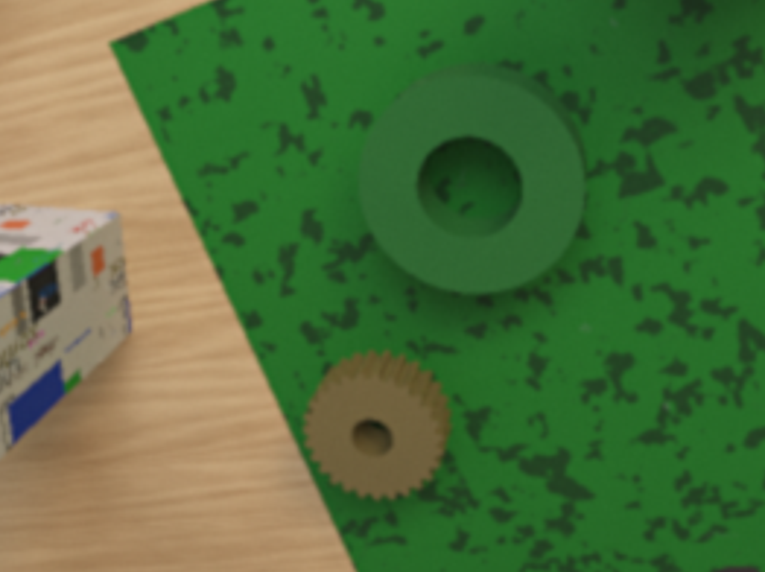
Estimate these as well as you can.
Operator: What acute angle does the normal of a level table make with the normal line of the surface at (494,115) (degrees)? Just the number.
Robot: 0
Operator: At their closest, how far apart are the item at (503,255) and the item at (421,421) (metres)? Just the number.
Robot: 0.037
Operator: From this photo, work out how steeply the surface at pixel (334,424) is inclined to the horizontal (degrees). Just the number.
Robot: 0
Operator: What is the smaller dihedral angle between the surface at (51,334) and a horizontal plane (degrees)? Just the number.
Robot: 90
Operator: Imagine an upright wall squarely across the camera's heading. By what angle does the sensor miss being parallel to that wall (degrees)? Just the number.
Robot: 64
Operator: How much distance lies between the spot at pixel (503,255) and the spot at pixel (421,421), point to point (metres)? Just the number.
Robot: 0.066
